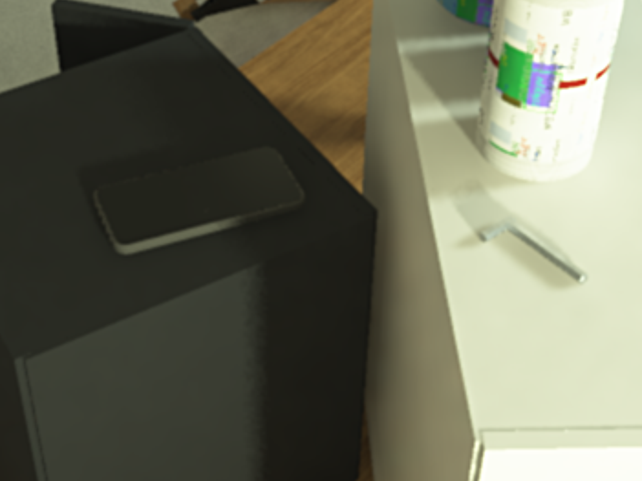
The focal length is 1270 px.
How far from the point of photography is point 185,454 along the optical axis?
3.132 ft

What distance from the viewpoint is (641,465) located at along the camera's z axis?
0.641 m

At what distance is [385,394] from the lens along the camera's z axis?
1.019m

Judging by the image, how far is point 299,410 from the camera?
1002mm

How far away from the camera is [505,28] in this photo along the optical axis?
718mm

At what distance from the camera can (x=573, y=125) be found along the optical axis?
748 mm

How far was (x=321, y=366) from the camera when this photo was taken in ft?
3.220

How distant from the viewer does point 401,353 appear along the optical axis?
90.8 centimetres
